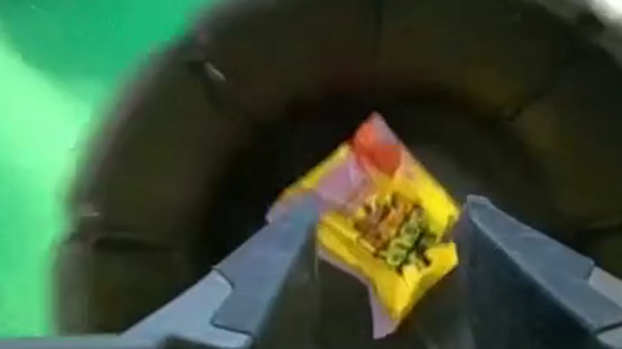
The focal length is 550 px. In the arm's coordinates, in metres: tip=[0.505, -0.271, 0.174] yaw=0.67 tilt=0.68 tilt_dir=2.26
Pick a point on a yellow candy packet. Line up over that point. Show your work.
Yellow candy packet: pixel (381, 238)
Going straight down, the gripper lands at: (372, 271)
Gap right in the image ≈ 0.005 m
Gap up in the image ≈ 0.014 m
Image right, in the arm's axes = (cos(yaw), sin(yaw)) = (cos(0.67), sin(0.67)) = (0.784, 0.621)
Image up, in the arm's axes = (-sin(yaw), cos(yaw)) = (-0.621, 0.784)
Move = gap right × image right + gap up × image up = 0.005 × (0.784, 0.621) + 0.014 × (-0.621, 0.784) = (-0.005, 0.014) m
Target = tip + move = (0.505, -0.271) + (-0.005, 0.014) = (0.500, -0.257) m
Length of the move = √((-0.005)² + 0.014²) = 0.015 m
Lined up before moving (within 0.02 m)? 0.015 < 0.02, so yes
